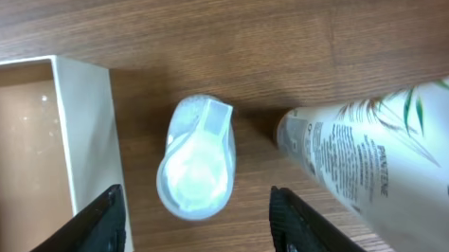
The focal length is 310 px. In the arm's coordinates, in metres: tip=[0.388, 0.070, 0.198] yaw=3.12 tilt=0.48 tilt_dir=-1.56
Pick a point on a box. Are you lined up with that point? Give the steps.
Box: at (13, 150)
Going straight down, the gripper lands at: (206, 179)
Error right in the image ~ -0.199 m
Error up in the image ~ -0.020 m, ignoring height (the point only appears above the landing spot because of the viewpoint)
Image right, in the arm's axes = (cos(yaw), sin(yaw)) = (cos(3.12), sin(3.12)) = (-1.000, 0.022)
Image up, in the arm's axes = (-sin(yaw), cos(yaw)) = (-0.022, -1.000)
Move = error right * image right + error up * image up = -0.199 * (-1.000, 0.022) + (-0.020) * (-0.022, -1.000) = (0.199, 0.016) m
Goal = tip + move = (0.388, 0.070) + (0.199, 0.016) = (0.587, 0.086) m
Distance to move = sqrt(0.199**2 + 0.016**2) = 0.200 m
Lined up (within 0.02 m)? 0.200 >= 0.02, so no
